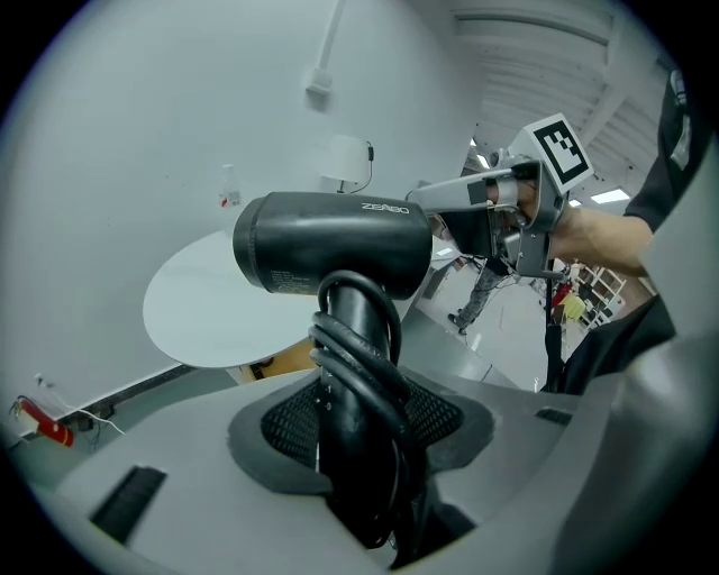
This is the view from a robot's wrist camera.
When you look at this photo, can you tell me which of the two, the hair dryer located at (338, 242) or the point at (472, 200), is positioned farther away from the camera that took it? the point at (472, 200)
Which object, the point at (384, 309) or the point at (318, 188), has more distance to the camera? the point at (318, 188)
Could you estimate how far the point at (352, 331) is from the camera? No need to be exact. 9 cm
Range to the point at (483, 252)? No need to be exact. 18 cm
Is the point at (498, 226) set back farther from the camera than the point at (411, 306)? no
Length of the straight line joining the point at (411, 306) and the hair dryer located at (338, 242)? No need to be exact. 156 cm
